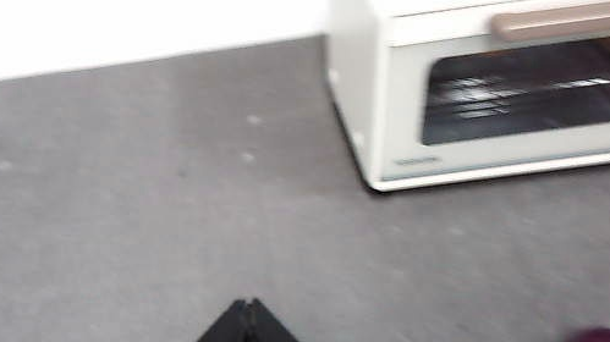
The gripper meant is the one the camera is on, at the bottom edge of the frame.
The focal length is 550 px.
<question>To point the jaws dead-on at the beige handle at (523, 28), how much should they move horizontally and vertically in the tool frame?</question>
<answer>19.3 centimetres to the right, 5.1 centimetres up.</answer>
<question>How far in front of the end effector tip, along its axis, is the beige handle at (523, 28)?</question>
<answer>Roughly 30.5 centimetres.</answer>
